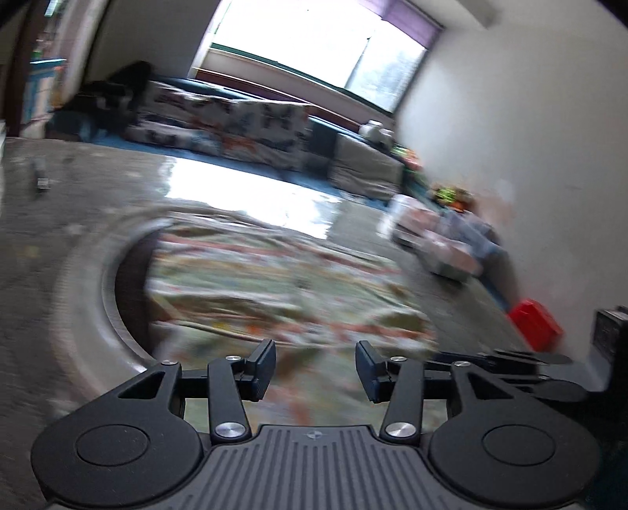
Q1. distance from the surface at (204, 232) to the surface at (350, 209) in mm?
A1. 373 millimetres

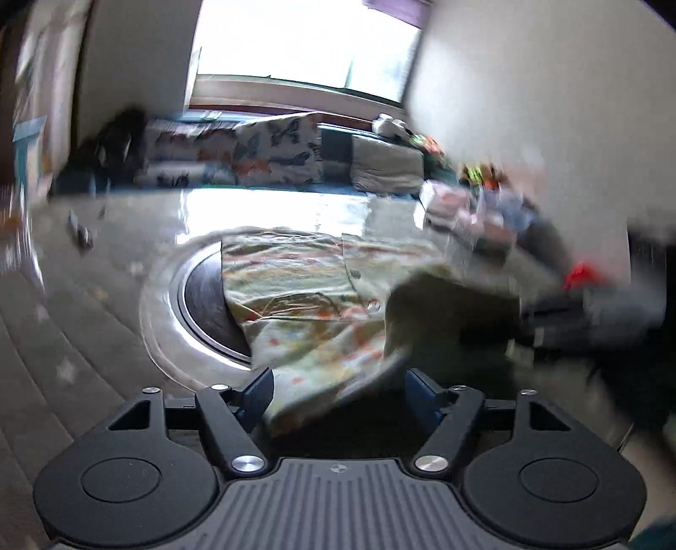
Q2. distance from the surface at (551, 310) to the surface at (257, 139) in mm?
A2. 1880 millimetres

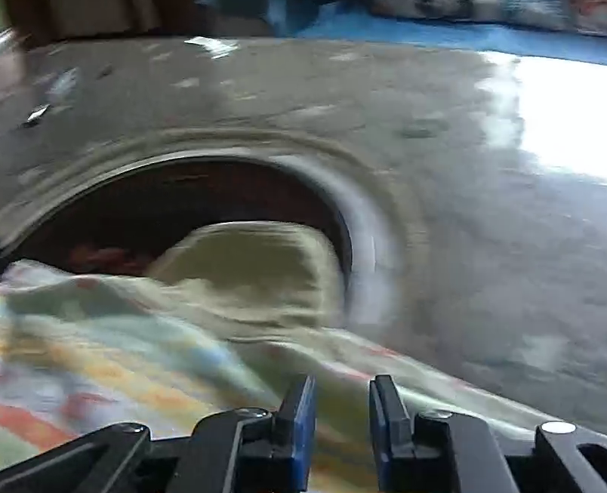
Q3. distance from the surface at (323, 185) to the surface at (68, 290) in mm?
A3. 156 millimetres

